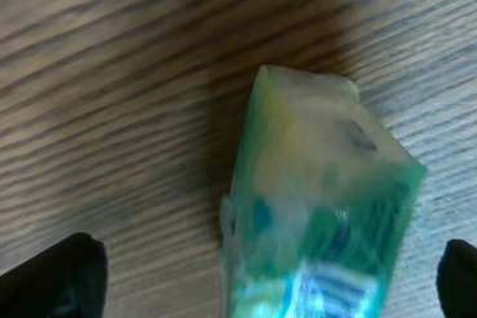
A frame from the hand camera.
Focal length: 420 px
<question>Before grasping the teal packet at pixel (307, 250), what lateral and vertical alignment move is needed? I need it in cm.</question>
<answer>Shift it 0.8cm right and 1.6cm up.</answer>
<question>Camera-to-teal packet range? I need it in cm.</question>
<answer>Somewhere near 7.5cm.</answer>
